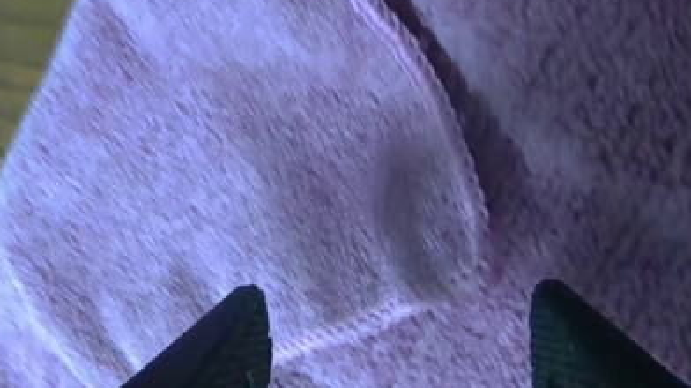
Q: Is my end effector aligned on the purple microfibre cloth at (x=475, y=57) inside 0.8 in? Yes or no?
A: No.
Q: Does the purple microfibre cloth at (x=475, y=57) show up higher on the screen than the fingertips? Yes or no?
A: Yes.
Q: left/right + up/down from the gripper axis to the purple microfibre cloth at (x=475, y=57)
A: 1.6 cm right, 3.6 cm up.
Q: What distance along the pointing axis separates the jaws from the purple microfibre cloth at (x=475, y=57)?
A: Roughly 3.3 cm.
